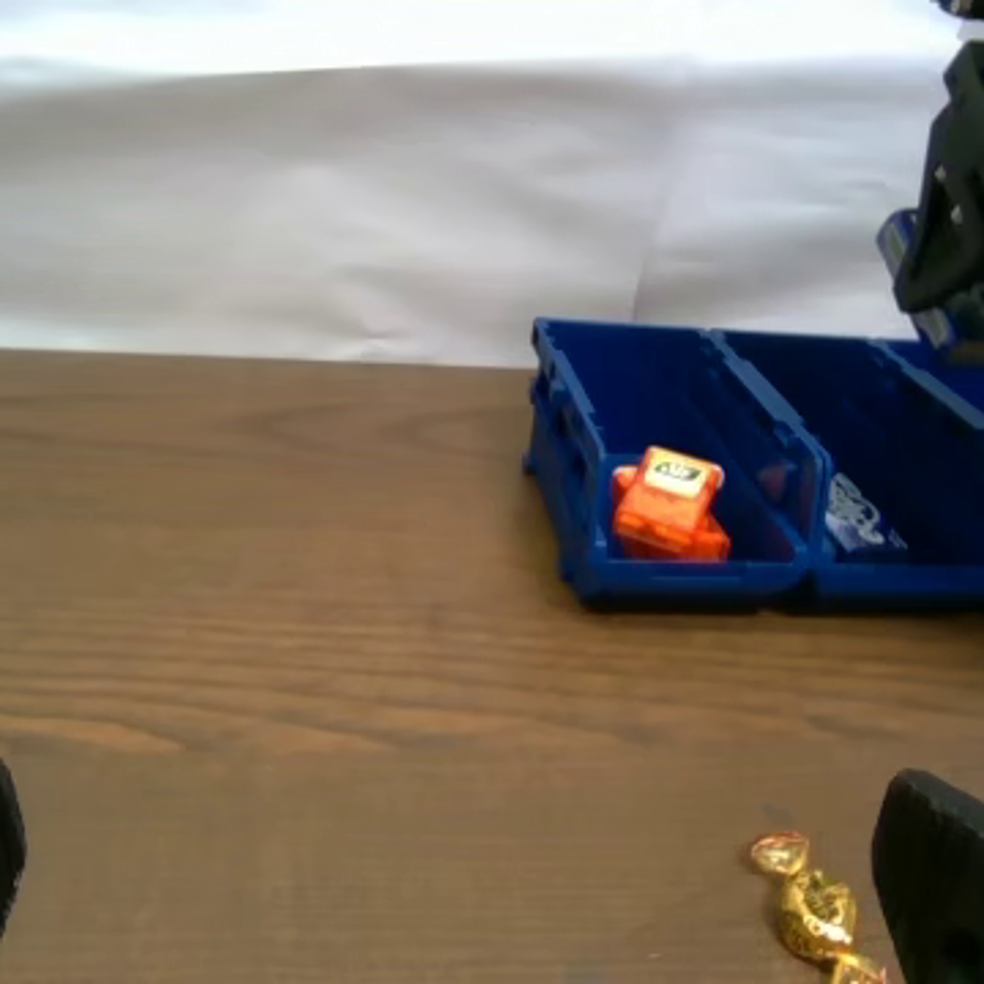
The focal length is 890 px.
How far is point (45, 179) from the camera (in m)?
0.552
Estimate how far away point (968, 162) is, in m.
0.308
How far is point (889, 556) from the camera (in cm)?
43.4
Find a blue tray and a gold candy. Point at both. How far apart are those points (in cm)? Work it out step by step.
Blue tray: pixel (974, 466), depth ≈ 41.4 cm
Gold candy: pixel (815, 903), depth ≈ 27.2 cm
Offset in the image plane ≈ 19.6 cm
Depth offset = 41.4 - 27.2 = 14.2 cm
Total distance = sqrt(offset in the image plane^2 + depth offset^2) = sqrt(19.6^2 + 14.2^2) = 24.2 cm
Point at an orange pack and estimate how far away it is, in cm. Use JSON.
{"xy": [676, 482], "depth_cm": 41.0}
